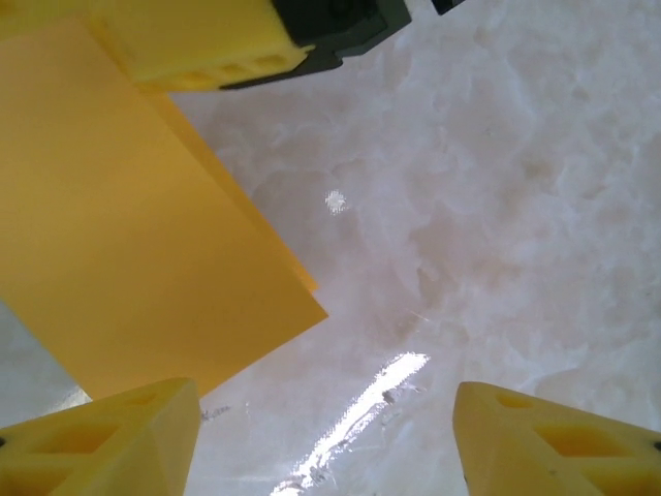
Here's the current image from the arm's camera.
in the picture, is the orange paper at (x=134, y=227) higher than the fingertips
yes
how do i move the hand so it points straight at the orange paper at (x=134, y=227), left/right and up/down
left: 2.2 inches / up: 1.1 inches
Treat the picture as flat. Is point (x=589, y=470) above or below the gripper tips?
below
